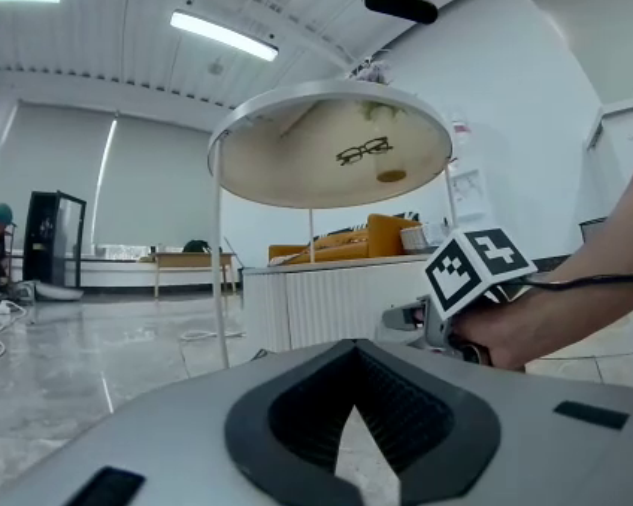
How far are the spot at (178,78) and the table at (323,299) from each other?
3.844 m

What distance is the spot at (475,326) from the camera at?
0.176 m

Distance of the table at (323,299) from the lens?
0.329 m

What's the camera's distance to the spot at (530,221)?
1.142 m

Find the distance between the spot at (520,44) and the camera.
0.911 m

